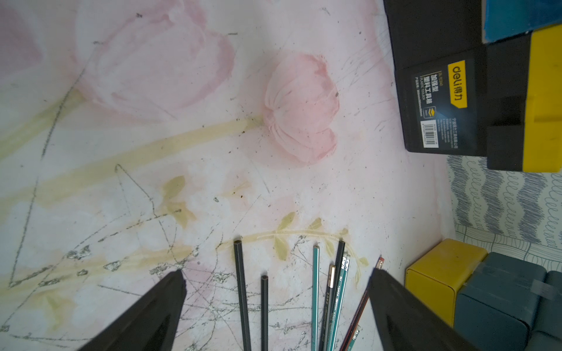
**how far do I still have to push forward to be even with the toolbox at (441, 100)
Measure in cm. Number only.**
21.5

**what's the in-plane offset to the toolbox at (441, 100) from the tool tip's line
Measure in cm.**
right by 22.2, up by 4.8

